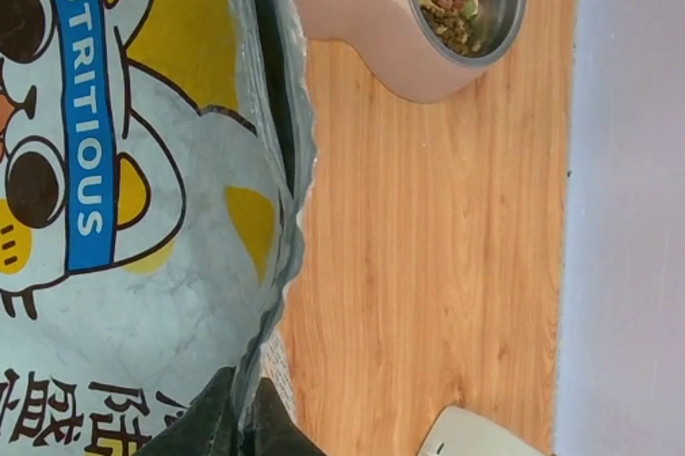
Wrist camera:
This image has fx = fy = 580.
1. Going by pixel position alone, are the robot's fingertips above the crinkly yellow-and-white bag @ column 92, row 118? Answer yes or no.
no
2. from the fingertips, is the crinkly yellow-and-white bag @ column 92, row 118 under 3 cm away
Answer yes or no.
no
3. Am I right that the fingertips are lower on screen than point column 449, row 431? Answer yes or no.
no
